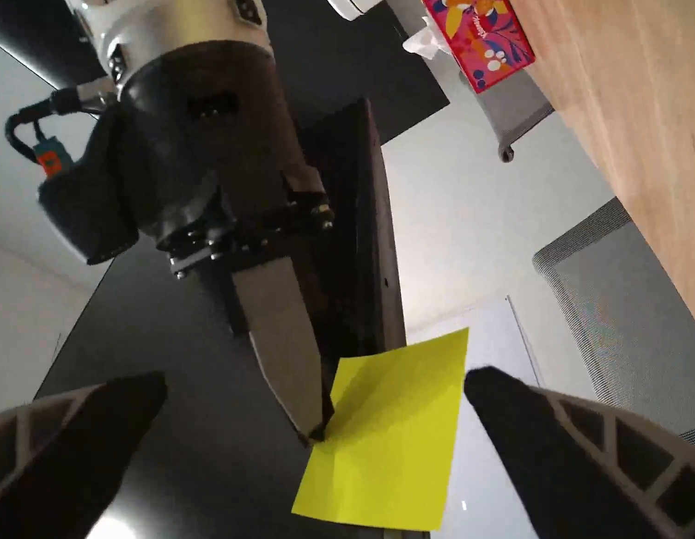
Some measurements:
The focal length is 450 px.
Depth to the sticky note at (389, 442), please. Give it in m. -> Estimated at 0.17 m.
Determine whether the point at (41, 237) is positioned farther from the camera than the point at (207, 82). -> yes
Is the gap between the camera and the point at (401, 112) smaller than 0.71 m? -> no
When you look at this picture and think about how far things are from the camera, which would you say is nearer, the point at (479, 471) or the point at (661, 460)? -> The point at (661, 460).
